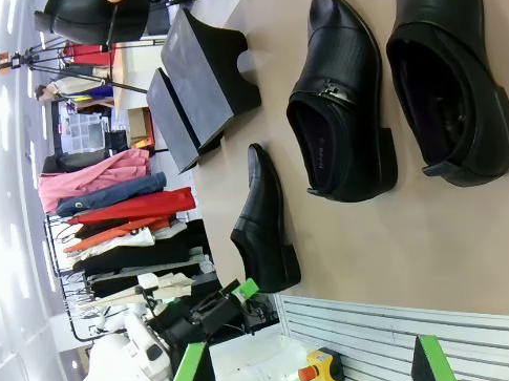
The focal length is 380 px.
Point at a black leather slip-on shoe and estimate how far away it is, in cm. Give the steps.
Position in the image: (258, 234)
Edge pixels: (235, 224), (282, 214)
Size in pixels = sqrt((282 - 235)**2 + (224 - 214)**2) = 48 px
Physical size ~ 8.6 cm
Distance = focal length * physical size / size in pixels = 380 * 8.6 / 48 = 68.1 cm
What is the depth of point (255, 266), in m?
0.67
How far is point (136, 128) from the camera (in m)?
5.19
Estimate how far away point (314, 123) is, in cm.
41.2
